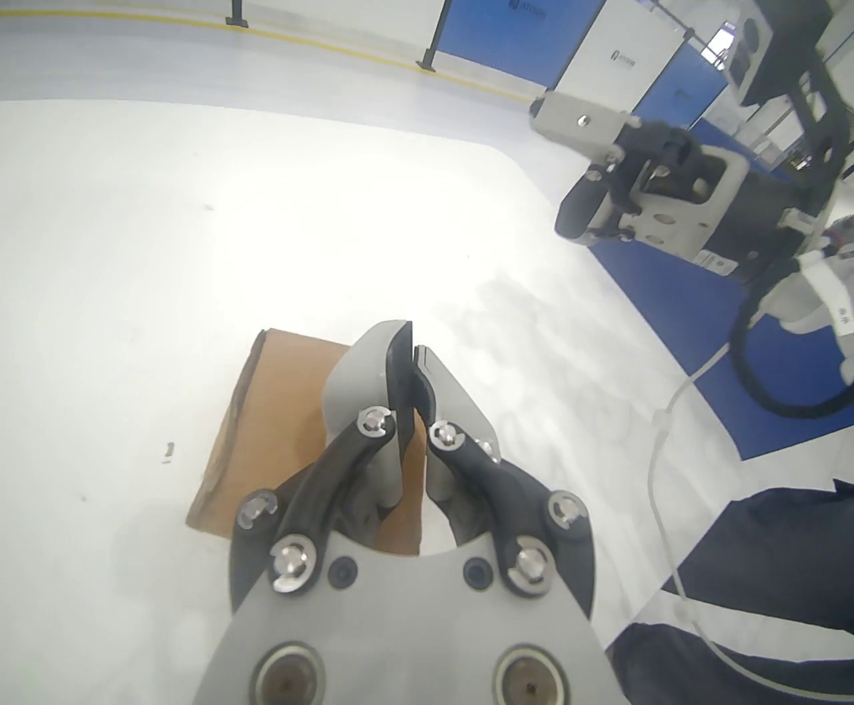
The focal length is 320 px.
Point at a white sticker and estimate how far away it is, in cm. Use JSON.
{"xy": [707, 260], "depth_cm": 17.9}
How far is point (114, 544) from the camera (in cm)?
14.5
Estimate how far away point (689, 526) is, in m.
0.267
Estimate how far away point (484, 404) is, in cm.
26.1
